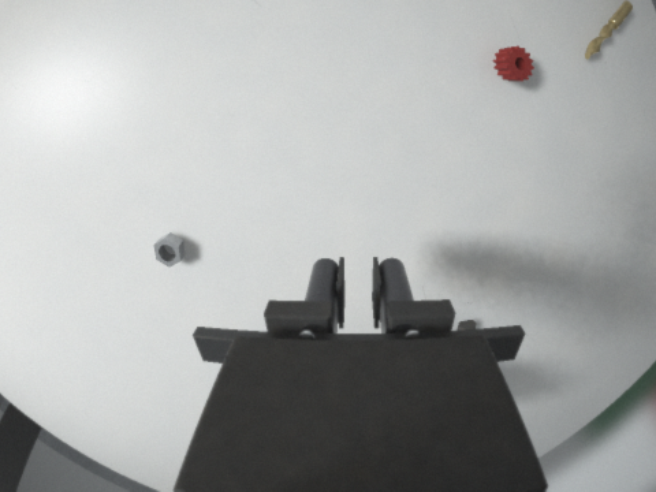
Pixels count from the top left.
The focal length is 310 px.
[INFO] range to the nut @ column 166, row 254: 19.4 cm
[INFO] the gear @ column 509, row 67 depth from viewpoint: 13.9 cm
[INFO] sensor-to-surface at column 176, row 306 distance: 22.0 cm
[INFO] range to the surface at column 118, row 336: 23.3 cm
[INFO] distance from camera to the surface at column 563, row 391: 35.7 cm
[INFO] depth to the surface at column 653, row 264: 25.0 cm
[INFO] distance from the surface at column 563, row 391 to the nut @ column 166, row 254: 57.5 cm
